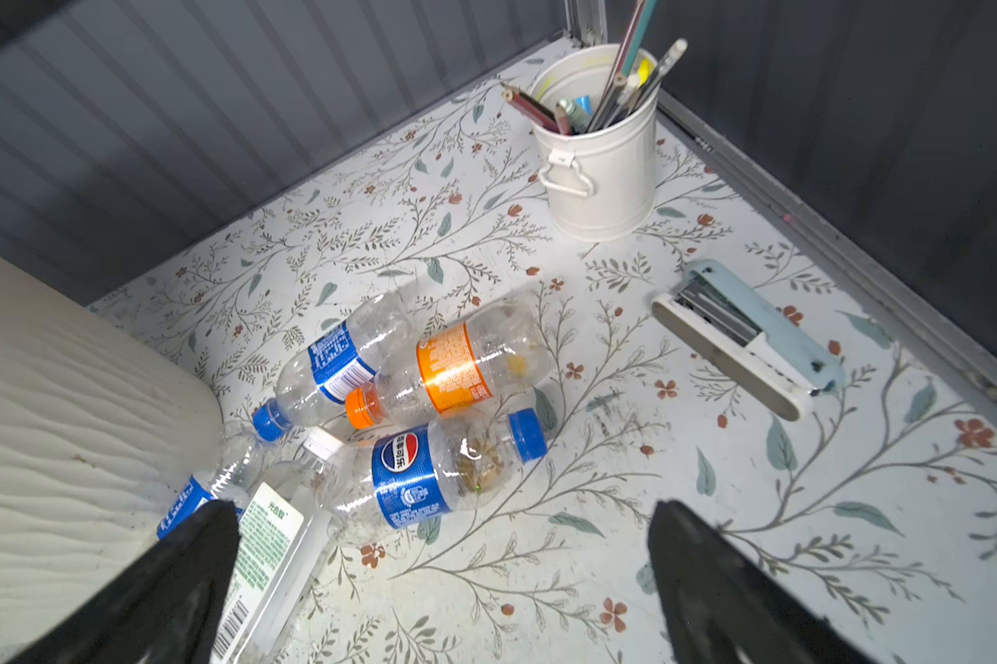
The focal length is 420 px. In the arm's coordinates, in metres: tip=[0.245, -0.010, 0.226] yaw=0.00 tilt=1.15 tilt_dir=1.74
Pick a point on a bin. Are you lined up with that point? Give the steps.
Bin: at (26, 436)
Spot straight below the gripper: (569, 585)
Gap right in the image ≈ -0.295 m
Gap up in the image ≈ 0.071 m
Image right, in the arm's axes = (cos(yaw), sin(yaw)) = (cos(0.00), sin(0.00)) = (1.000, 0.000)
Image up, in the arm's axes = (-sin(yaw), cos(yaw)) = (0.000, 1.000)
Move = gap right · image right + gap up · image up = -0.295 · (1.000, 0.000) + 0.071 · (0.000, 1.000) = (-0.295, 0.071) m
New position = tip + move = (0.245, -0.010) + (-0.295, 0.071) = (-0.050, 0.061) m
Distance to move = √((-0.295)² + 0.071²) = 0.303 m
Lined up (within 0.02 m)? 0.303 ≥ 0.02, so no
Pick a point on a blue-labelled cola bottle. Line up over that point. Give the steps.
Blue-labelled cola bottle: at (430, 475)
Spot straight below the gripper: (569, 585)
Gap right in the image ≈ -0.069 m
Gap up in the image ≈ 0.053 m
Image right, in the arm's axes = (cos(yaw), sin(yaw)) = (cos(0.00), sin(0.00)) = (1.000, 0.000)
Image up, in the arm's axes = (-sin(yaw), cos(yaw)) = (0.000, 1.000)
Move = gap right · image right + gap up · image up = -0.069 · (1.000, 0.000) + 0.053 · (0.000, 1.000) = (-0.069, 0.053) m
New position = tip + move = (0.245, -0.010) + (-0.069, 0.053) = (0.176, 0.043) m
Distance to move = √((-0.069)² + 0.053²) = 0.087 m
Lined up to begin with (within 0.02 m)? 0.087 ≥ 0.02, so no
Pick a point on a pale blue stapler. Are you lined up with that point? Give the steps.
Pale blue stapler: at (745, 332)
Spot straight below the gripper: (569, 585)
Gap right in the image ≈ 0.137 m
Gap up in the image ≈ 0.120 m
Image right, in the arm's axes = (cos(yaw), sin(yaw)) = (cos(0.00), sin(0.00)) = (1.000, 0.000)
Image up, in the arm's axes = (-sin(yaw), cos(yaw)) = (0.000, 1.000)
Move = gap right · image right + gap up · image up = 0.137 · (1.000, 0.000) + 0.120 · (0.000, 1.000) = (0.137, 0.120) m
New position = tip + move = (0.245, -0.010) + (0.137, 0.120) = (0.382, 0.110) m
Distance to move = √(0.137² + 0.120²) = 0.182 m
Lined up (within 0.02 m)? 0.182 ≥ 0.02, so no
